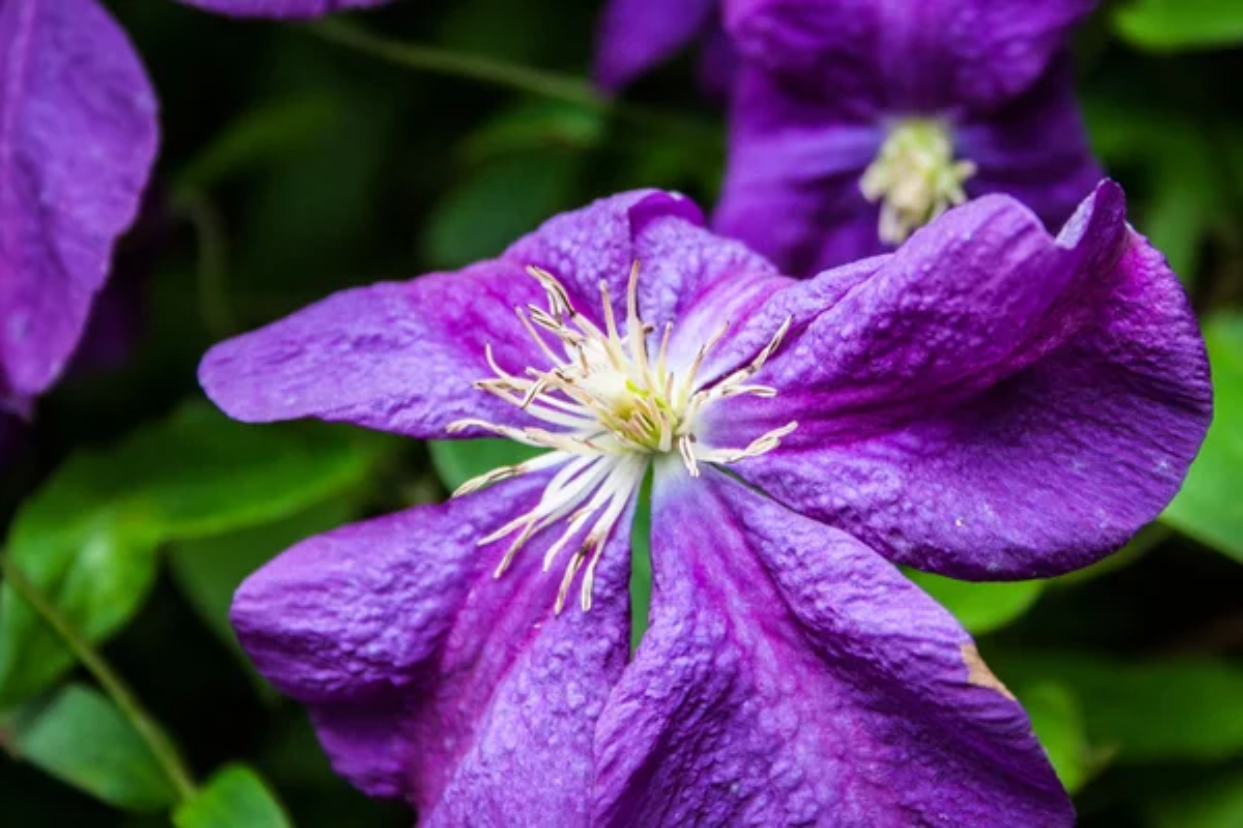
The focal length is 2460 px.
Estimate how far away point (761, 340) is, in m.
0.19
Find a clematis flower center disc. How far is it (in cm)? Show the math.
Location: (605, 417)
Edge pixels: (498, 574), (721, 326)
Size in pixels = √((721 − 498)² + (574 − 326)²) = 334 px
Physical size ≈ 2.7 cm
Depth = focal length × physical size ÷ size in pixels = 2460 × 2.7 ÷ 334 = 19.9 cm
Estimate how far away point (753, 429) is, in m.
0.19
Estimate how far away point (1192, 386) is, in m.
0.18
